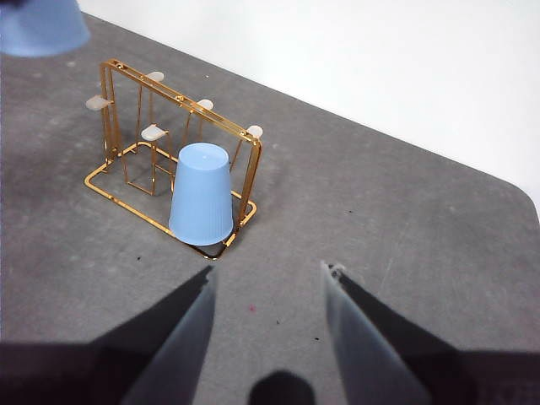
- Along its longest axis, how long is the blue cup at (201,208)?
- 129 mm.
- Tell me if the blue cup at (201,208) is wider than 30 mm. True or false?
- True.
